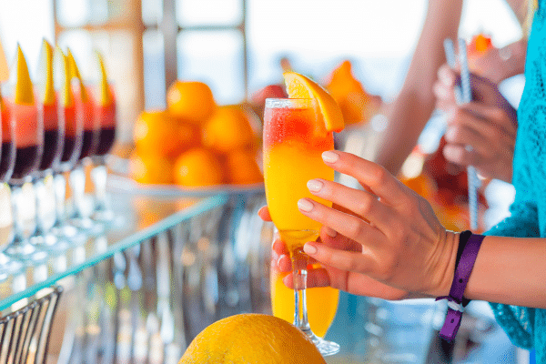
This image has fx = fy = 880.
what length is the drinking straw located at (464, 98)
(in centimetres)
close to 20.7 centimetres
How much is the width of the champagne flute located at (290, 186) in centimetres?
Close to 5.5 centimetres.
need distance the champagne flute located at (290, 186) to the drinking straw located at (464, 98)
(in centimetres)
It's about 30.6 centimetres.
